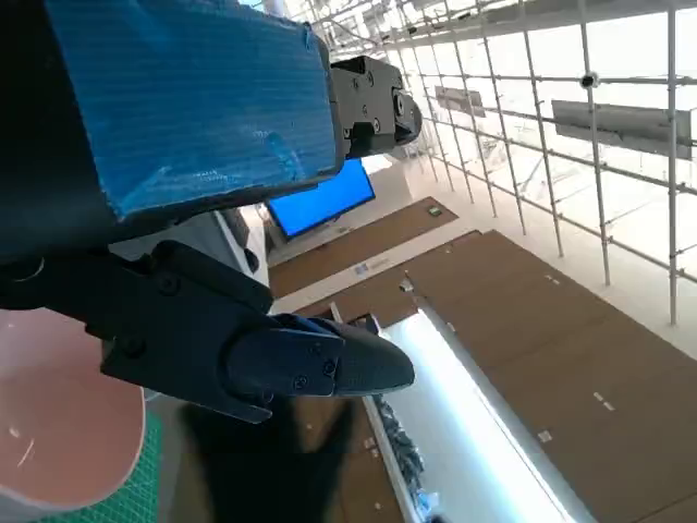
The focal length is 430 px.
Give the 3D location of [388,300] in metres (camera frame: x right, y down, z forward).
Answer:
(0.369, 0.321, 3.841)

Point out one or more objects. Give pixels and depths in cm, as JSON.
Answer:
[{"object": "bowl", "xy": [53, 426], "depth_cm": 35.3}]

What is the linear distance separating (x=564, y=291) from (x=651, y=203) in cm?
85.1

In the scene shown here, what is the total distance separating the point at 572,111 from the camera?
129.95 inches

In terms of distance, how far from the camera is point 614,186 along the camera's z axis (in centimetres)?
326.0

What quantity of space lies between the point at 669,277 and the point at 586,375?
42.68 inches

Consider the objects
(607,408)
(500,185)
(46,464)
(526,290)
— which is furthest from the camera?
(500,185)

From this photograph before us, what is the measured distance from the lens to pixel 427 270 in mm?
3956

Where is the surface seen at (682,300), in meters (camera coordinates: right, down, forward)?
(2.176, 0.232, 2.743)

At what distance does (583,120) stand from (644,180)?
2.125ft

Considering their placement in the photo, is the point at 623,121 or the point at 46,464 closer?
the point at 46,464

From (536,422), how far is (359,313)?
1.803 m

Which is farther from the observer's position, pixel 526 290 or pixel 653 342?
pixel 526 290

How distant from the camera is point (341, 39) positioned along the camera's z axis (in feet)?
16.911

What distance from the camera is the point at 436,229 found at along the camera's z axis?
468.3 centimetres

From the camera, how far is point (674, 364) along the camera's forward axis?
2.354m

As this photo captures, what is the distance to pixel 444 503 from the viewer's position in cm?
222.8

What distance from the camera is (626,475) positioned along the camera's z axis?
1976 millimetres
